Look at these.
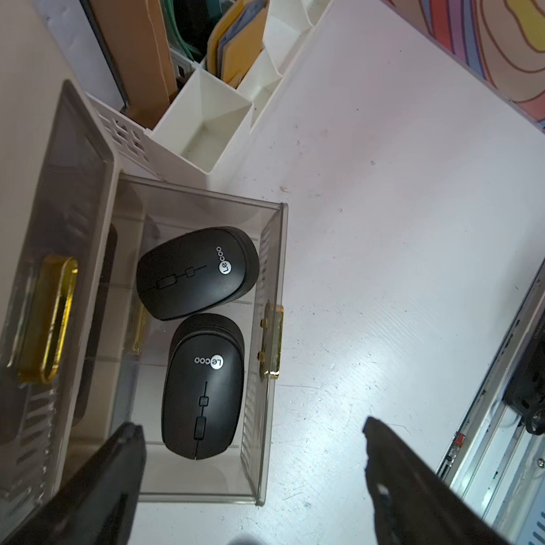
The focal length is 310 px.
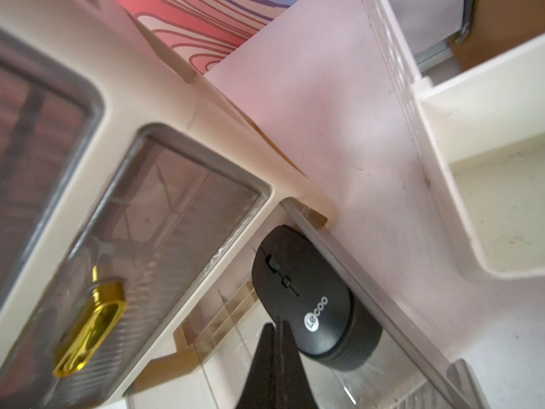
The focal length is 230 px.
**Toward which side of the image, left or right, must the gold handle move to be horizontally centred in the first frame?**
right

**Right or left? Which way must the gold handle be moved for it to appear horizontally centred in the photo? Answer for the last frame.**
right

